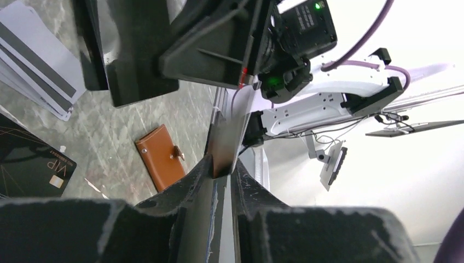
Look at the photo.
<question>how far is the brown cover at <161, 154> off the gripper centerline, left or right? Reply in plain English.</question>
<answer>Close to 10.4 centimetres left.</answer>
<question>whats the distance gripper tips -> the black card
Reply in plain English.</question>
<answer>Roughly 17.1 centimetres.</answer>
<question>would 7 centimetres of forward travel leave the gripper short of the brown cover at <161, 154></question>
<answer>yes</answer>
